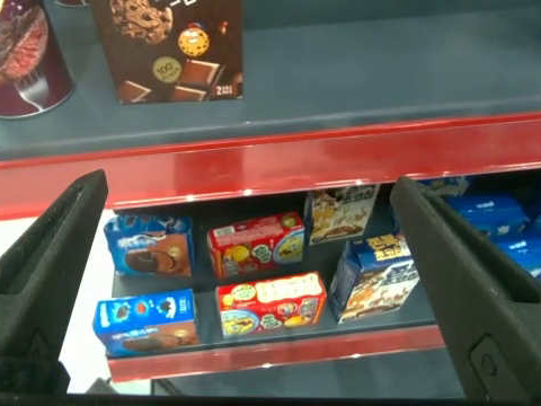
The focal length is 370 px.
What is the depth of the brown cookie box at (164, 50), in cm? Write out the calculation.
Actual size ≈ 8.6 cm
Opposite edges: (104, 52), (241, 49)
Size in the image = √((241 - 104)² + (52 - 49)²) = 137 px
Distance from the camera = focal length · actual size / size in the image = 370 · 8.6 / 137 = 23.2 cm
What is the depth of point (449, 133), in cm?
24.9
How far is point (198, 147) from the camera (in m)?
0.236
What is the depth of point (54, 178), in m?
0.237
